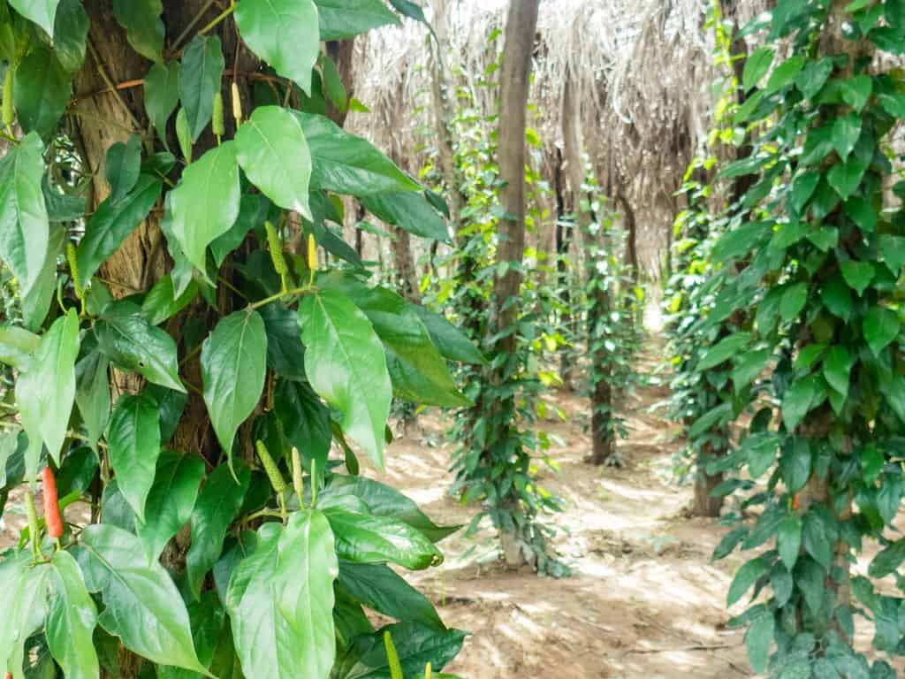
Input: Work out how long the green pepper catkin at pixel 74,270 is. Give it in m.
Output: 0.041 m.
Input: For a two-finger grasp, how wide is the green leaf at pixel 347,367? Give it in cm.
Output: 4.7 cm.
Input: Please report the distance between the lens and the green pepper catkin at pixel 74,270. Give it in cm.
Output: 75.4 cm.
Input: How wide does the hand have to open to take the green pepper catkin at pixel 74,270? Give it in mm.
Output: 6 mm.
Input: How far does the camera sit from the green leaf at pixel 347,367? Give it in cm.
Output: 65.9 cm.
